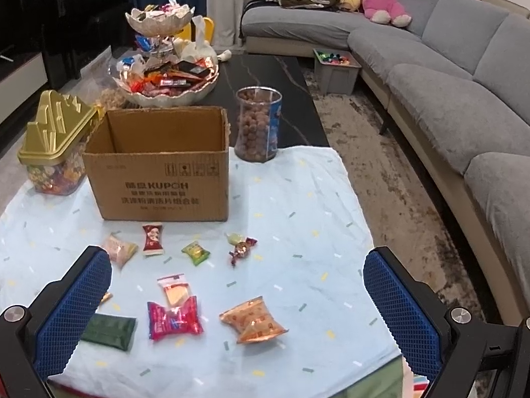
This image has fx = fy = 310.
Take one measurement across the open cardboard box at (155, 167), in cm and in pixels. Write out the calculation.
Physical size ~ 20.9 cm
Edges: (155, 108), (156, 221)
Size in pixels = sqrt((156 - 155)**2 + (221 - 108)**2) = 113 px
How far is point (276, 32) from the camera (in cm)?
199.0
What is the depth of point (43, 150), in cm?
52.1
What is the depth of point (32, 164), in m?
0.526
